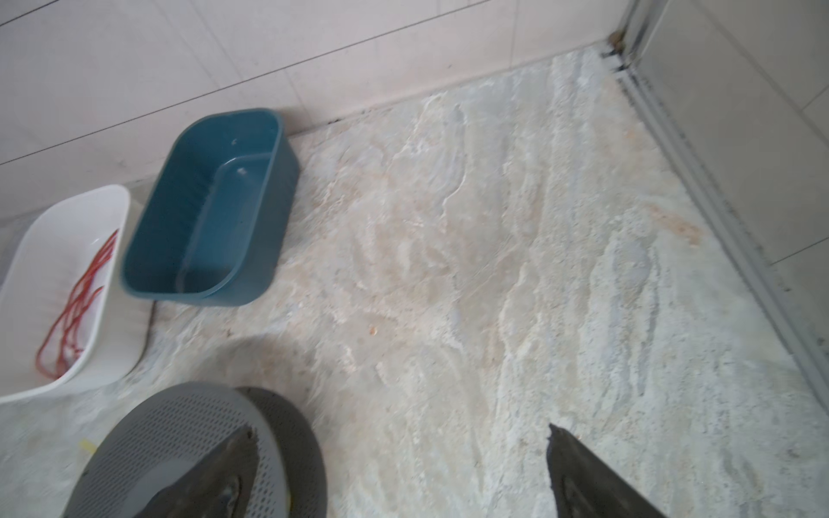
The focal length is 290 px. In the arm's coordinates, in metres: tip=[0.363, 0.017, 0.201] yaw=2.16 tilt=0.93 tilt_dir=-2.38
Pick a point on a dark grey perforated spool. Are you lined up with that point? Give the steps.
Dark grey perforated spool: at (185, 419)
Going straight down, the gripper lands at: (442, 433)
Gap right in the image ~ -0.211 m
Gap up in the image ~ 0.011 m
Image right, in the arm's axes = (cos(yaw), sin(yaw)) = (cos(2.16), sin(2.16)) = (-0.556, 0.831)
Image up, in the arm's axes = (-sin(yaw), cos(yaw)) = (-0.831, -0.556)
Move = gap right * image right + gap up * image up = -0.211 * (-0.556, 0.831) + 0.011 * (-0.831, -0.556) = (0.108, -0.181) m
Target = tip + move = (0.363, 0.017) + (0.108, -0.181) = (0.471, -0.164) m
Distance to move = sqrt(0.108**2 + (-0.181)**2) = 0.211 m
Lined up (within 0.02 m)? 0.211 >= 0.02, so no
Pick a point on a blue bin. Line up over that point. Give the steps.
Blue bin: at (203, 252)
Going straight down, the gripper lands at: (442, 433)
Gap right in the image ~ -0.303 m
Gap up in the image ~ 0.204 m
Image right, in the arm's axes = (cos(yaw), sin(yaw)) = (cos(2.16), sin(2.16)) = (-0.556, 0.831)
Image up, in the arm's axes = (-sin(yaw), cos(yaw)) = (-0.831, -0.556)
Move = gap right * image right + gap up * image up = -0.303 * (-0.556, 0.831) + 0.204 * (-0.831, -0.556) = (-0.001, -0.365) m
Target = tip + move = (0.363, 0.017) + (-0.001, -0.365) = (0.362, -0.348) m
Distance to move = sqrt((-0.001)**2 + (-0.365)**2) = 0.365 m
Lined up before the move (within 0.02 m)? 0.365 >= 0.02, so no
